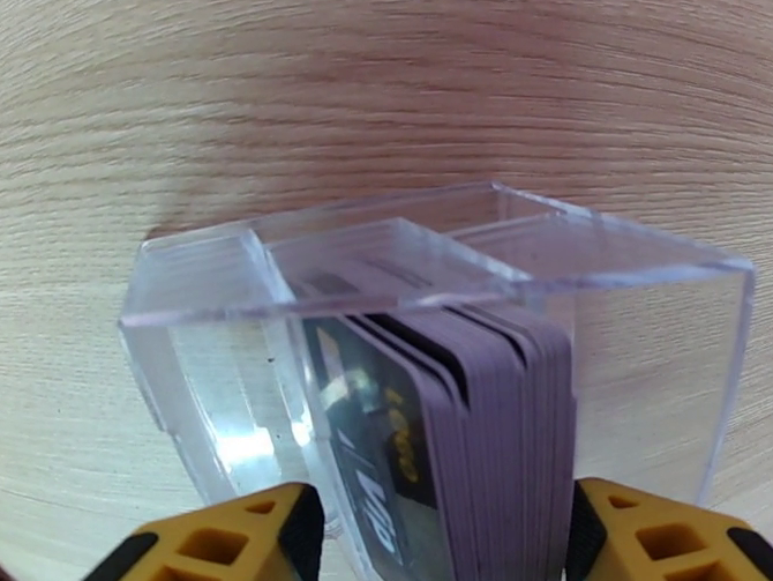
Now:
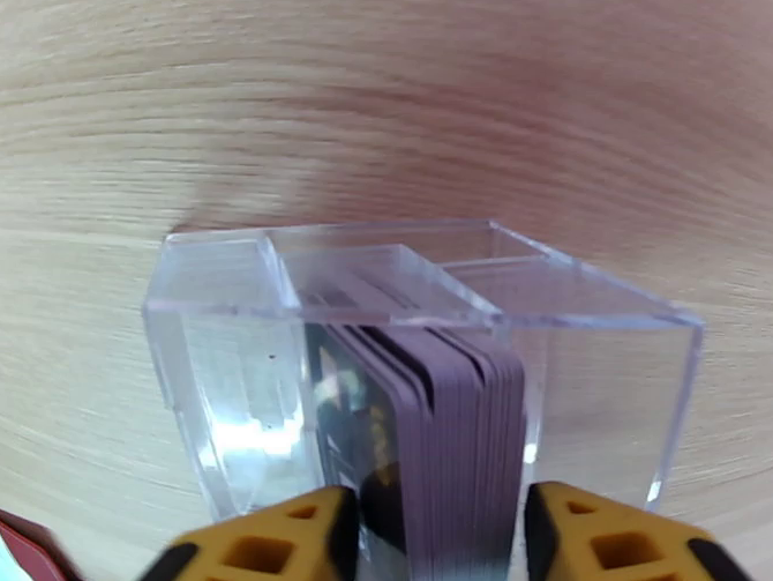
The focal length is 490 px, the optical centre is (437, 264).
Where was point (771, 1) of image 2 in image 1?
out of view
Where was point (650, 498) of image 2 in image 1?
hidden
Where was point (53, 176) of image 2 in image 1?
out of view
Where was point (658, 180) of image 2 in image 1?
[276, 136]
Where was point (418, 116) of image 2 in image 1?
[43, 150]
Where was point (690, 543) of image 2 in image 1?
on the gripper
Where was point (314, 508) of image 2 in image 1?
on the gripper
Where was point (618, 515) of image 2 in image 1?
on the gripper
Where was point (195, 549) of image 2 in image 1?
on the gripper
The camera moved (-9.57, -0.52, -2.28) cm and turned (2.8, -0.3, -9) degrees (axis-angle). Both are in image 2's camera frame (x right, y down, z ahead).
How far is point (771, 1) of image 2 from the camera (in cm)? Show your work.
Same point in image 1: out of view, so can't triangulate
Depth by eye ~ 11.4 cm
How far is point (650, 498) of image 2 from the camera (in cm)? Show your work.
Same point in image 1: hidden, so can't triangulate
Depth by eye ~ 16.5 cm
